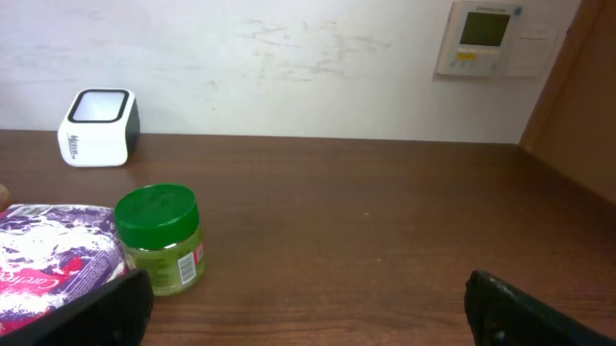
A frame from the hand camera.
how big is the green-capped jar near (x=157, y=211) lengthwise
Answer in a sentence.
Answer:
The span of the green-capped jar near (x=157, y=211) along its longest direction is 0.100 m.
